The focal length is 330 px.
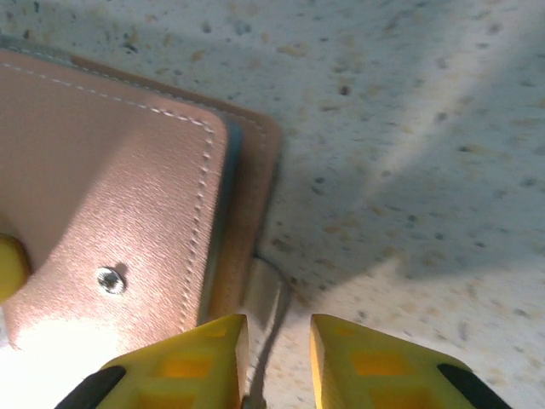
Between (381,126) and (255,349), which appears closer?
(381,126)

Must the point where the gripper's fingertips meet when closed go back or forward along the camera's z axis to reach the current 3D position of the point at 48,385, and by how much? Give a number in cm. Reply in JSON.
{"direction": "forward", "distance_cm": 5.6}

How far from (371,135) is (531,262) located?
51 mm

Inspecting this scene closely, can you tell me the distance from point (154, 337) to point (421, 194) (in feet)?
0.273

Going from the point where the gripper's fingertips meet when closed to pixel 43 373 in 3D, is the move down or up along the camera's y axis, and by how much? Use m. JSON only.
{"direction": "down", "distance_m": 0.039}

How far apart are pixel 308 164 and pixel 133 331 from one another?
7.0 cm

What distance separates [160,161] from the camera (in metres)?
0.076

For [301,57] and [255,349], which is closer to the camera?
[301,57]

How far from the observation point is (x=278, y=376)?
11.5 cm

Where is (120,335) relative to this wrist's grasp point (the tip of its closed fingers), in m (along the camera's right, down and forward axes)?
(-0.047, 0.004, 0.006)

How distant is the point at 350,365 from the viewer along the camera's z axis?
64 mm

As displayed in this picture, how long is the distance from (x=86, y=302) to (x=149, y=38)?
0.075 meters

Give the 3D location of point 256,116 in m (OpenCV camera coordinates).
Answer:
(-0.004, -0.023, 0.082)

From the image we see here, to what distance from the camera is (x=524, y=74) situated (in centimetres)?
6.7

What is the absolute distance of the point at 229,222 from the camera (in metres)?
0.092

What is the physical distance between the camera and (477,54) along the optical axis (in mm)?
68

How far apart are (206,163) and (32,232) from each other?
2.24 inches

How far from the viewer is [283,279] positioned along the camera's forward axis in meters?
0.099

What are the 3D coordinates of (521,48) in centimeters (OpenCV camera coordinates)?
(4.9, -3.2, 6.6)

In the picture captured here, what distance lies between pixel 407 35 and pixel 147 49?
6.1 cm

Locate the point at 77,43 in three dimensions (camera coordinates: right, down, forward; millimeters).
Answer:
(-51, -43, 85)

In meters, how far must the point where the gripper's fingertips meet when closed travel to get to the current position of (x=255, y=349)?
0.022

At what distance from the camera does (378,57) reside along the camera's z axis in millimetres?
72

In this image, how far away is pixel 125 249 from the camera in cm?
8.6
